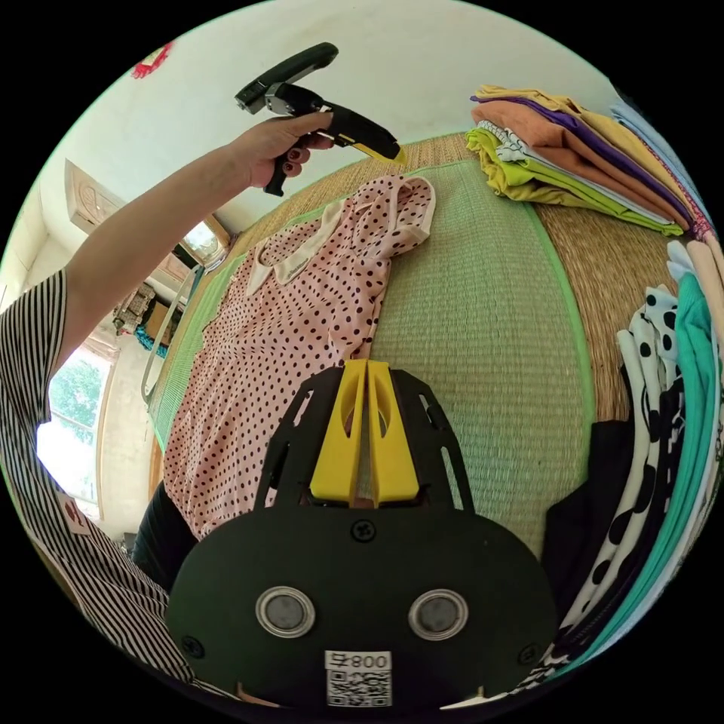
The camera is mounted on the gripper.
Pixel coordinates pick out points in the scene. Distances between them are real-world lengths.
how far apart the spot at [417, 428] and the spot at [542, 325]
4.6 inches.
Find the real distance, not the image one, between the spot at [533, 392] and the spot at [191, 443].
18.2 inches.
At which pixel can you see a green mat, and how far away, in inches?
[483, 301], 5.4 inches
The spot at [489, 268] from the pink polka dot short sleeve near [286, 317], distance?
8.5 inches.
